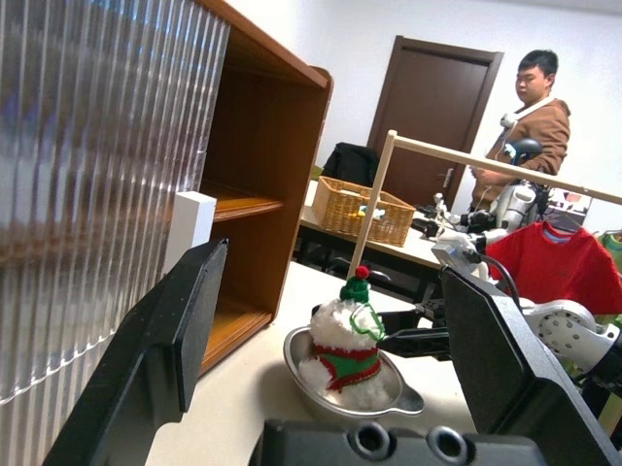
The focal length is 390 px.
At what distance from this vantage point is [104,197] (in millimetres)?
202

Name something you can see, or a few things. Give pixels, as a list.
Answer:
- person (530, 113)

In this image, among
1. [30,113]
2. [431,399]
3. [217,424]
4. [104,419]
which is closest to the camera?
[104,419]

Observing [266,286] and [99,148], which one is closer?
[99,148]

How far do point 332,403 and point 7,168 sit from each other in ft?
1.00

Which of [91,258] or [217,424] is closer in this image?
[91,258]

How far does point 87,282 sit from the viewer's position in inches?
8.23

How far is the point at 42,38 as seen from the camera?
0.500 feet

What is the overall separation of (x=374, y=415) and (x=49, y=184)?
0.978 ft

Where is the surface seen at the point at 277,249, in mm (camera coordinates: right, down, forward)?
(-44, 21, 488)

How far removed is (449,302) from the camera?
0.354ft

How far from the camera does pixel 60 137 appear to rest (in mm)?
171

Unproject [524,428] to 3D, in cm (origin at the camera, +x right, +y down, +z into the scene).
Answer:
(4.1, 3.8, 7.4)

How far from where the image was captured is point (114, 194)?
208 mm

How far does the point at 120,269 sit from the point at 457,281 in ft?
0.65

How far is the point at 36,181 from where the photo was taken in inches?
6.58

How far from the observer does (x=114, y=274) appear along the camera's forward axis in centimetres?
22.5

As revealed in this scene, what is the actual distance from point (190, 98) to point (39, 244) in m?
0.12
